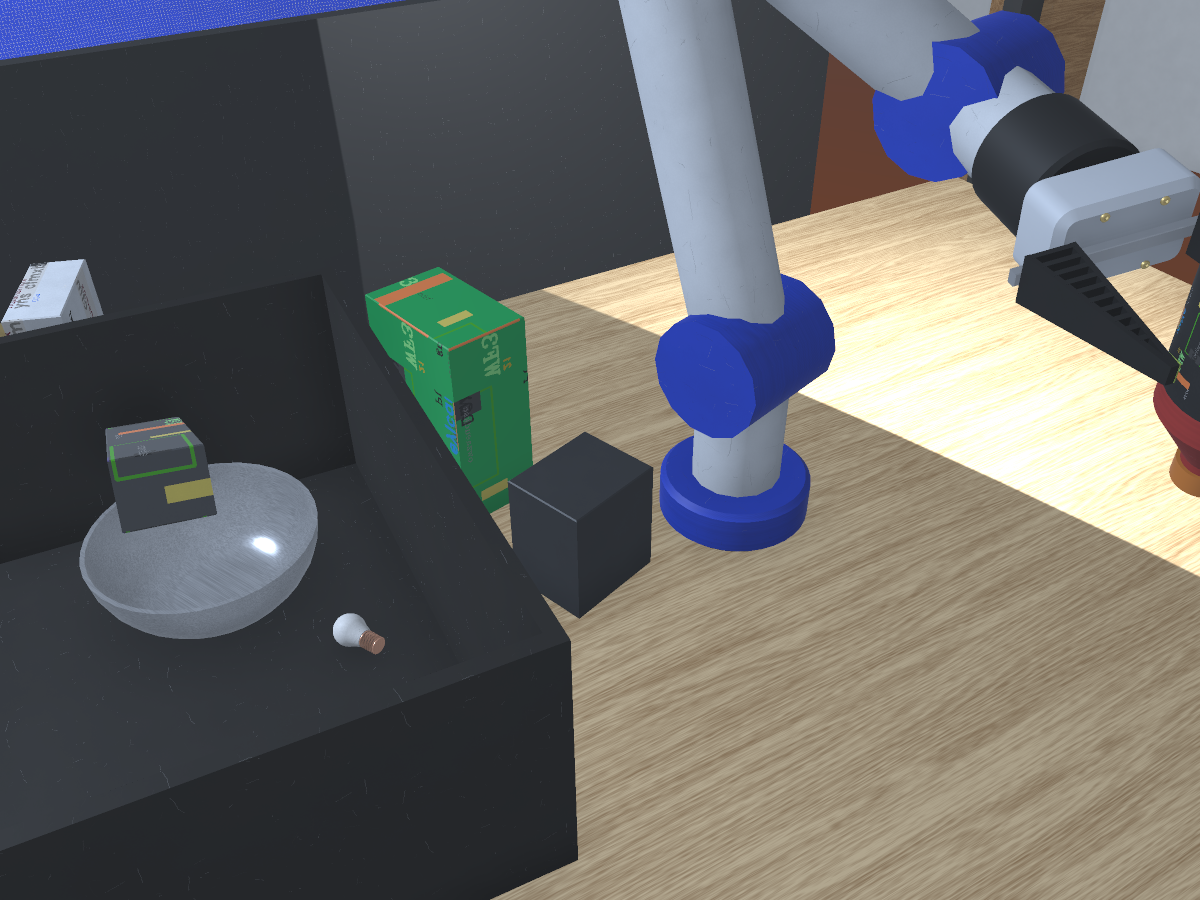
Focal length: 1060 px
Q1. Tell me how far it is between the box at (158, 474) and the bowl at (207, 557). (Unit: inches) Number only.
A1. 8.1

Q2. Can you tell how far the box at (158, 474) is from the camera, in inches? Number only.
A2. 22.0

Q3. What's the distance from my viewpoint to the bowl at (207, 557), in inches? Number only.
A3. 29.6

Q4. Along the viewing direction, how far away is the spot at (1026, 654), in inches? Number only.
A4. 26.9

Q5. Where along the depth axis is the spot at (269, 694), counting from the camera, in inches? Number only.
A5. 25.9

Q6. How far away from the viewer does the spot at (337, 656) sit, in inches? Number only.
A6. 26.9

